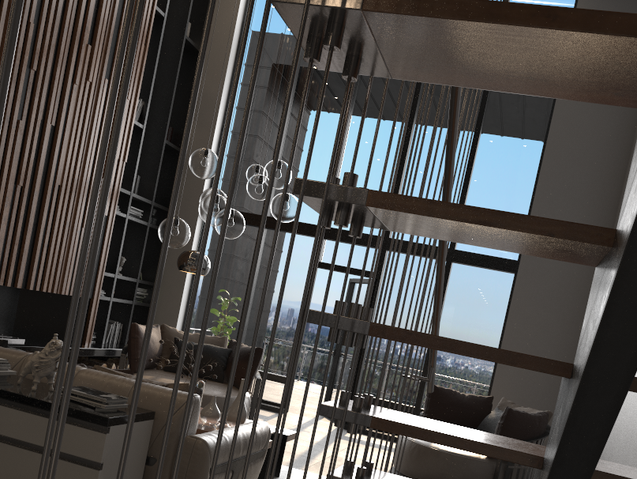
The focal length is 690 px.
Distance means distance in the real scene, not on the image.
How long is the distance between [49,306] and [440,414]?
4.42 m

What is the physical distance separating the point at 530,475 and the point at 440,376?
8.21 feet

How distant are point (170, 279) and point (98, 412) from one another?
6.60 m

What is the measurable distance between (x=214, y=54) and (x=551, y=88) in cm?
921

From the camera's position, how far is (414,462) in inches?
244

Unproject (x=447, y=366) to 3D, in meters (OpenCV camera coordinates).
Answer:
(1.63, 1.59, 8.59)

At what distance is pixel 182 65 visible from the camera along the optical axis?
9977mm

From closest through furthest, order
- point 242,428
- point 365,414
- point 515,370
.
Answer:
point 365,414 → point 242,428 → point 515,370

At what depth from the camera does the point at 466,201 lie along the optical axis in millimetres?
8888

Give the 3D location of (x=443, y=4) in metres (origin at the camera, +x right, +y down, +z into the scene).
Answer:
(0.17, -0.31, 1.00)

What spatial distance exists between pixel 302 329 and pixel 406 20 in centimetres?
59

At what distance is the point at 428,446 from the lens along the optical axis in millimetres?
6171

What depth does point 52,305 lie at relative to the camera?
25.4 feet

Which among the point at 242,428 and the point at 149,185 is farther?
the point at 149,185

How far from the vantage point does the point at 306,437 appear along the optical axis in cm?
743

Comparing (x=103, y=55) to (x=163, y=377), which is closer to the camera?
(x=163, y=377)

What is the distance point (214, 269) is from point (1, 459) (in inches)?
110

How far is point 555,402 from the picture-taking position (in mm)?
7909

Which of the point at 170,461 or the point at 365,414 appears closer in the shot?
the point at 365,414

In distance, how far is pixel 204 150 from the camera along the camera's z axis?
5.62 m

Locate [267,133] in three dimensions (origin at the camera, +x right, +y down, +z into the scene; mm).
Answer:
(-688, -1405, 9814)

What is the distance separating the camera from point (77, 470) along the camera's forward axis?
9.78ft

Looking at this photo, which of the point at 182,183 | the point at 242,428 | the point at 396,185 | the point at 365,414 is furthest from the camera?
the point at 182,183
